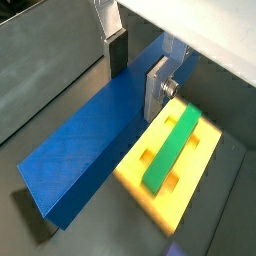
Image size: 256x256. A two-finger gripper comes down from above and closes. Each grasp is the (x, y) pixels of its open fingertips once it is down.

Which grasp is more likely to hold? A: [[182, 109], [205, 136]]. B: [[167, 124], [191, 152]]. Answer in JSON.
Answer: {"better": "B", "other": "off_balance"}

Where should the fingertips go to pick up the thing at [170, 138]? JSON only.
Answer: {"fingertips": [[162, 139], [183, 158]]}

